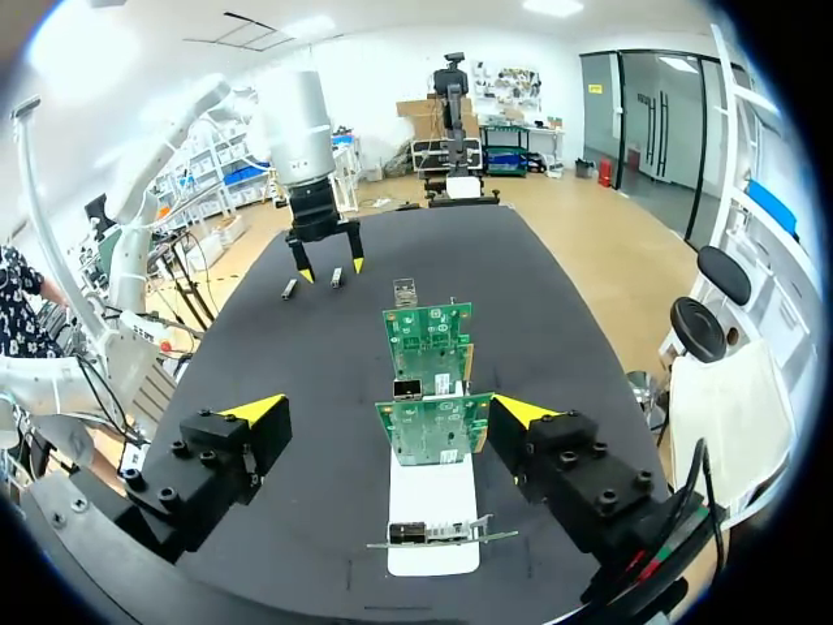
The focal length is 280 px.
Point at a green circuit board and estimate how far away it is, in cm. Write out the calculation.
Location: (432, 352)
Opposite edges: (392, 354), (473, 346)
Span in the image = √((473 − 392)² + (354 − 346)²) = 81 px
Physical span ≈ 6.8 cm
Distance = focal length × physical span ÷ span in the image = 280 × 6.8 ÷ 81 = 23.5 cm
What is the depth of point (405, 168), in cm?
366.2
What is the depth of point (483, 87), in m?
2.912
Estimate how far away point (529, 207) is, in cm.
247.7
